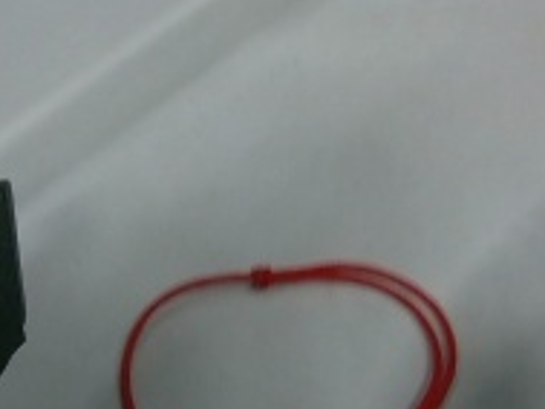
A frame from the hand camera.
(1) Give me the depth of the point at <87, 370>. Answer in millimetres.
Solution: 117
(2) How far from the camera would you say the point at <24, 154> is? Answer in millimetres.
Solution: 138
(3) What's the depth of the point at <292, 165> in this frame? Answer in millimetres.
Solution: 134
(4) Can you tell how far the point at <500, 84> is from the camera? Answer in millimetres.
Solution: 141
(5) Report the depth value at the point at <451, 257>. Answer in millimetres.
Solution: 125
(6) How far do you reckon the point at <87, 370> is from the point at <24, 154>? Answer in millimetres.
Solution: 51
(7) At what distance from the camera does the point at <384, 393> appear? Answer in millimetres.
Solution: 114
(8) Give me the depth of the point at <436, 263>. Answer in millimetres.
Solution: 124
